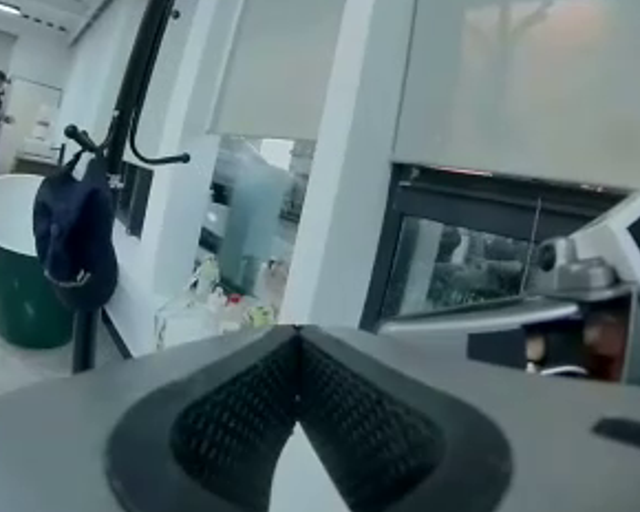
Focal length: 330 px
1. How far is pixel (118, 349) from where the picture was taken?
1.67 meters
2. Let me check the distance from pixel (190, 177) to pixel (338, 382).
1.47 meters
3. How far from pixel (58, 332) is pixel (224, 318)?
1.04 meters
4. At what distance from the camera does pixel (224, 318) appear?
1.11 meters
5. Depth to pixel (338, 382), please.
0.10 meters
6. what depth is pixel (193, 118) at
1.31 meters
